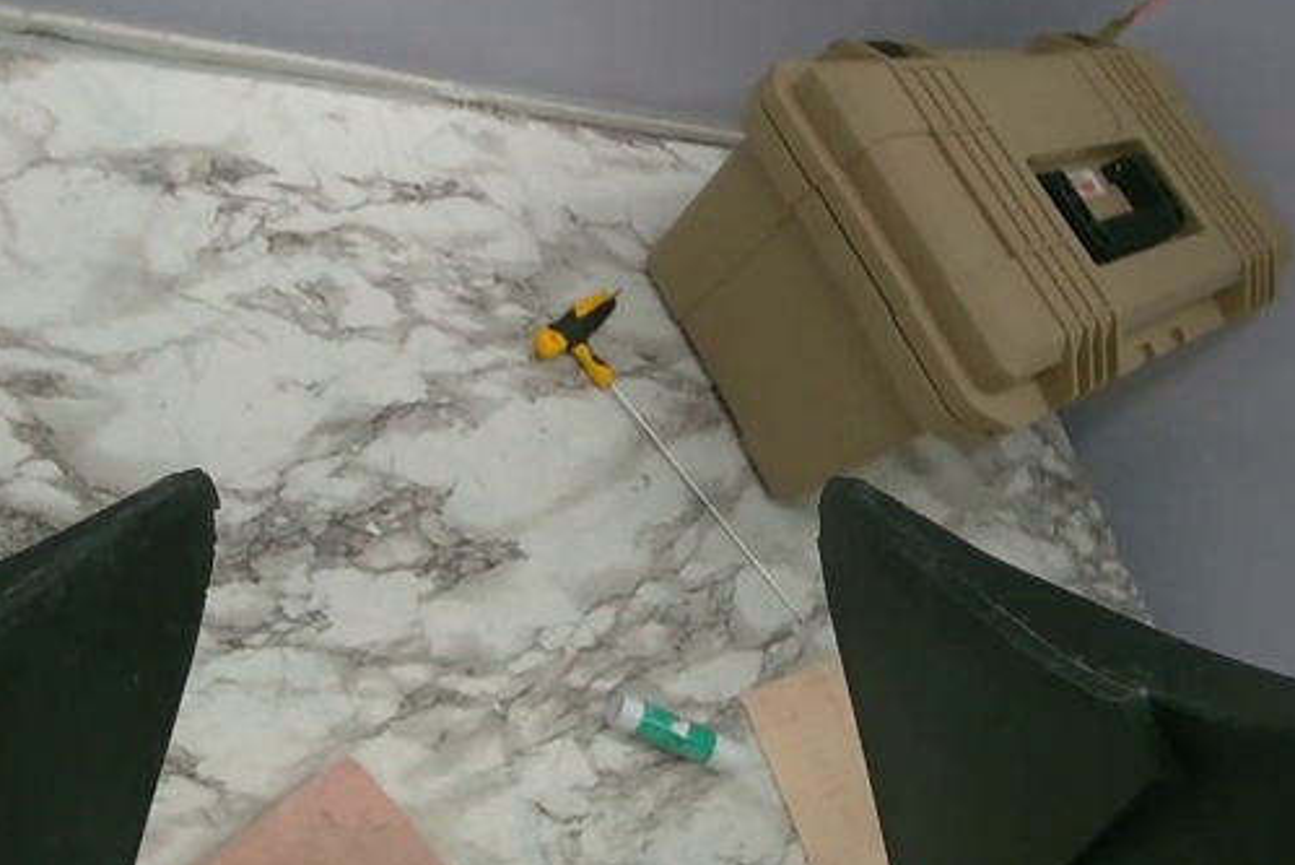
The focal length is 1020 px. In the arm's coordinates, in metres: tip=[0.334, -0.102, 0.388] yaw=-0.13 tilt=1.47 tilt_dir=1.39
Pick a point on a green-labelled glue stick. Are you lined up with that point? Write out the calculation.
Green-labelled glue stick: at (652, 723)
Where the gripper would land if lowered vertically: (135, 853)
Gap right in the picture ≈ 0.247 m
Gap up in the picture ≈ 0.080 m
Picture right, in the arm's axes = (cos(yaw), sin(yaw)) = (cos(-0.13), sin(-0.13)) = (0.992, -0.130)
Picture up, in the arm's axes = (-sin(yaw), cos(yaw)) = (0.130, 0.992)
Move = gap right * picture right + gap up * picture up = 0.247 * (0.992, -0.130) + 0.080 * (0.130, 0.992) = (0.255, 0.047) m
Goal = tip + move = (0.334, -0.102) + (0.255, 0.047) = (0.589, -0.055) m
Length of the move = sqrt(0.255^2 + 0.047^2) = 0.259 m
Lined up (within 0.02 m)? 0.259 >= 0.02, so no
